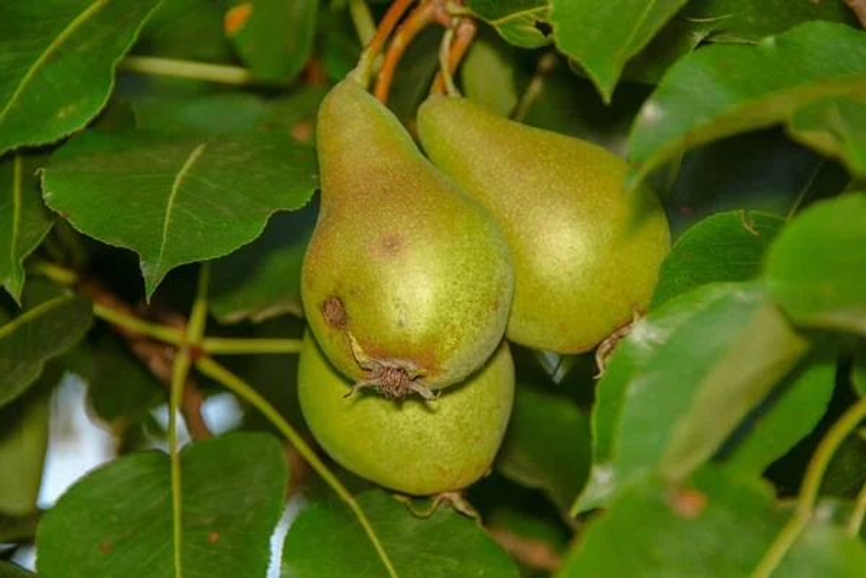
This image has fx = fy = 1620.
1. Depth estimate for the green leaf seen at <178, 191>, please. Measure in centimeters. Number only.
46.7
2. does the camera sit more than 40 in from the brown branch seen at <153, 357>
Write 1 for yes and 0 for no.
0
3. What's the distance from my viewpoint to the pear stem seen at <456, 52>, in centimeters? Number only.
49.5
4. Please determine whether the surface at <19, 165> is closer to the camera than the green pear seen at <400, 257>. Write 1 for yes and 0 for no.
0
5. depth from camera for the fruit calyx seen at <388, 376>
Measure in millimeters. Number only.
422
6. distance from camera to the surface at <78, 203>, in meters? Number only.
0.466
